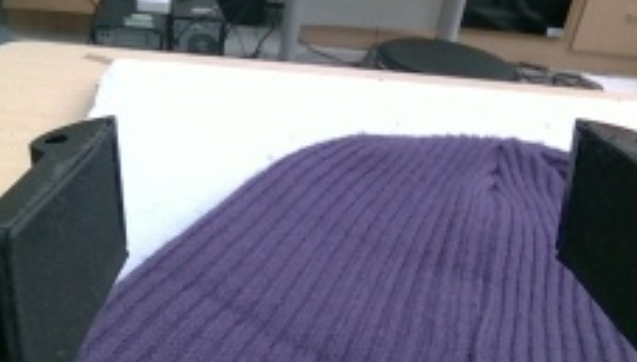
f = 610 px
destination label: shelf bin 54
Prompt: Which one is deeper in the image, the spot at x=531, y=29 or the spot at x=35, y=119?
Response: spot at x=531, y=29

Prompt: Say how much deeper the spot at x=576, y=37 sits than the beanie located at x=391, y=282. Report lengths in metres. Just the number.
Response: 2.65

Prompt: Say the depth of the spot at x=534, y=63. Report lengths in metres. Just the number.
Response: 2.93

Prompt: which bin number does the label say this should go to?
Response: the label says it should go to bin 54.

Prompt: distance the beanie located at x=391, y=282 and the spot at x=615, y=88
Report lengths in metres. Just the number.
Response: 2.81

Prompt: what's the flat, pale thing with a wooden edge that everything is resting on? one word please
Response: table

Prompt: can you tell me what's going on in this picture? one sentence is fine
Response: a purple ribbed knit item, likely a beanie, lies on a white surface between two black gripper fingers, with some electronics and furniture in the background.

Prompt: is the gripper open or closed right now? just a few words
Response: it's wide open

